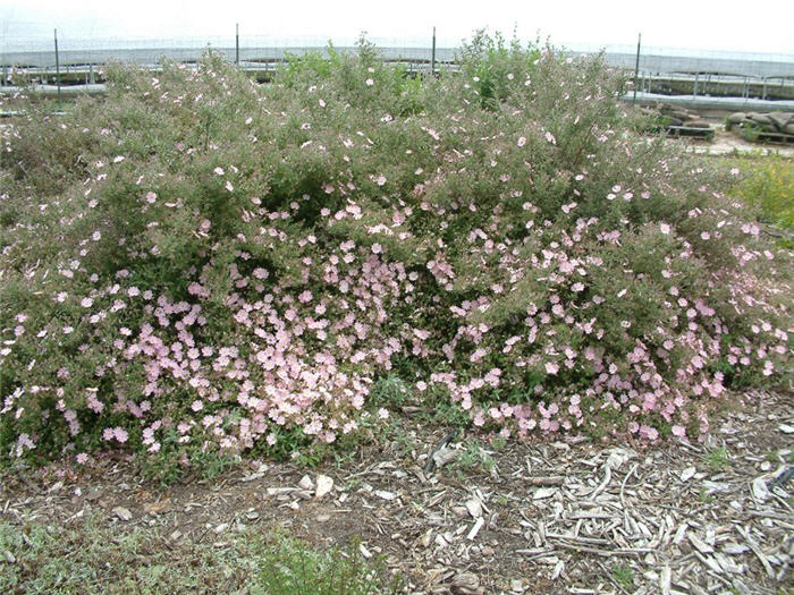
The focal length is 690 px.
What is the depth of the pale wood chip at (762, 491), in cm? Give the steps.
Opposite edges: (761, 476), (761, 503)
Physical size ~ 11.7 cm
Size in pixels = 503 - 476 = 27 px
Depth = focal length * physical size / size in pixels = 690 * 11.7 / 27 = 299.0 cm
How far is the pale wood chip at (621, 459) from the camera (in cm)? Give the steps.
Opposite edges: (607, 466), (631, 449)
Physical size ~ 13.5 cm
Size in pixels = sqrt((631 - 607)**2 + (466 - 449)**2) = 29 px
Depth = focal length * physical size / size in pixels = 690 * 13.5 / 29 = 321.2 cm
